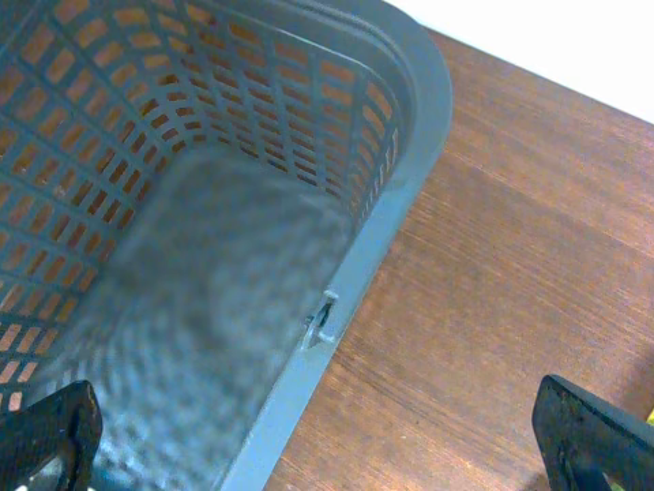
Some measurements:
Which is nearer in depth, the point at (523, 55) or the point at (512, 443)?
It's the point at (512, 443).
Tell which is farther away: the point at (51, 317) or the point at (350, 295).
the point at (51, 317)
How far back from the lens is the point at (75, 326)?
Estimated at 46.3 cm.
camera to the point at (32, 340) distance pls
It's 42.7 cm away.
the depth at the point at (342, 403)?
Depth: 46.0 cm.
